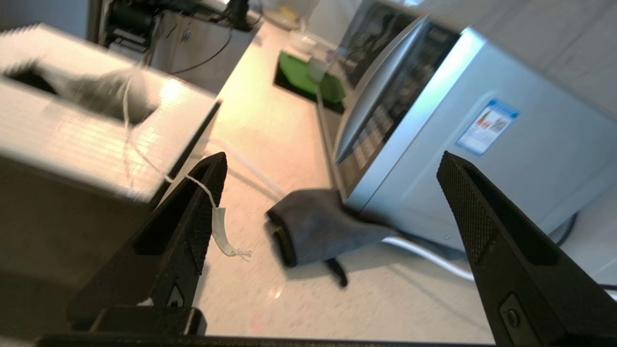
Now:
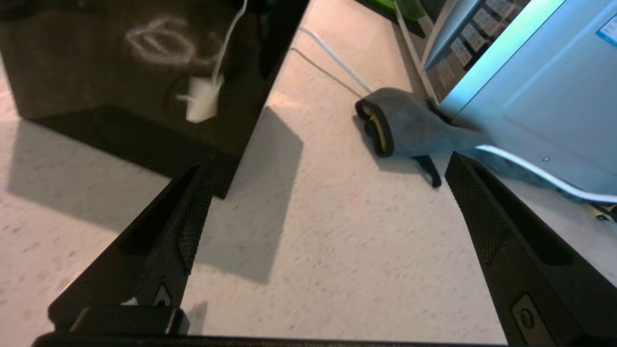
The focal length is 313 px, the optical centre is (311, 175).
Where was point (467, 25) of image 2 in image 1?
[363, 131]
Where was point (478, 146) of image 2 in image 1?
[382, 240]
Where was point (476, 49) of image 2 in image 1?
[369, 155]
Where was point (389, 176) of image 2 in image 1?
[296, 284]
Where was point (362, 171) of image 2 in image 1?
[269, 285]
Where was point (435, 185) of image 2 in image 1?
[343, 284]
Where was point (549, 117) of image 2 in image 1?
[439, 205]
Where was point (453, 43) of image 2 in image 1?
[355, 144]
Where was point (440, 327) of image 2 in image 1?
out of view
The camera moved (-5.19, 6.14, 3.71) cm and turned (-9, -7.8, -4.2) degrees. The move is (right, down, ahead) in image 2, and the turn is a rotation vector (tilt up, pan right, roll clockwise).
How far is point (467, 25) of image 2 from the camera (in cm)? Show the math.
Same point in image 1: (363, 131)
Lens distortion: small
Corrected for the turn = (363, 131) rotated by (9, 7.8, 4.2) degrees = (416, 83)
Parallax in y = 83 - 25 = 58 px
Pixels from centre = 83 - 175 = -92 px
Depth = (focal length * move down - pixels from centre * move ahead) / parallax = (313 * 6.14 - (-92) * 3.71) / 58 = (1921.82 - (-341.32)) / 58 = 2263.14 / 58 = 39.0 cm
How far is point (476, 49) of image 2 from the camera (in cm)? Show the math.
Same point in image 1: (369, 155)
Lens distortion: small
Corrected for the turn = (369, 155) rotated by (9, 7.8, 4.2) degrees = (420, 109)
Parallax in y = 109 - 49 = 60 px
Pixels from centre = 109 - 175 = -66 px
Depth = (focal length * move down - pixels from centre * move ahead) / parallax = (313 * 6.14 - (-66) * 3.71) / 60 = (1921.82 - (-244.86)) / 60 = 2166.68 / 60 = 36.1 cm
